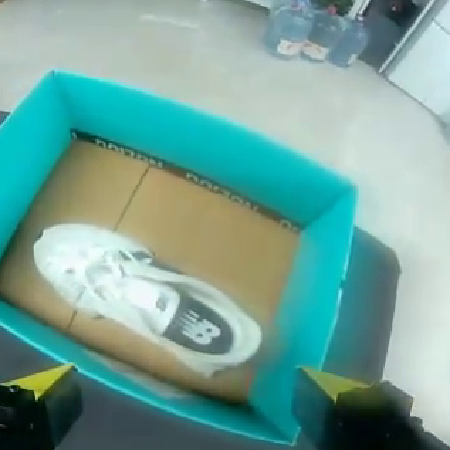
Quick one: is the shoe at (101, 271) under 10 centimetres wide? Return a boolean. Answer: True
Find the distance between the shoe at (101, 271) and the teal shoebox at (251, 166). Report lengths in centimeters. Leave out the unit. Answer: 21.6
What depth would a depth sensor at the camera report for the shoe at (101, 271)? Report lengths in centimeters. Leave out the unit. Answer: 30.9
